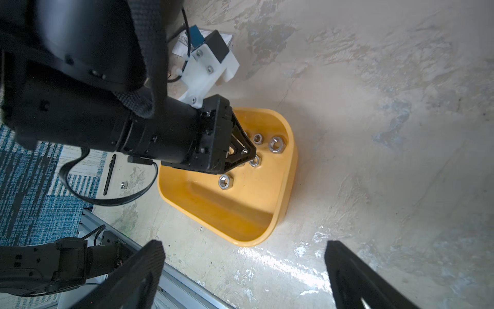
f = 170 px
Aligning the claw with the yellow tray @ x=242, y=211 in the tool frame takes 4 millimeters left and 124 millimeters down.
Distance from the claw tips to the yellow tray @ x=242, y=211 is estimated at 199 millimeters.
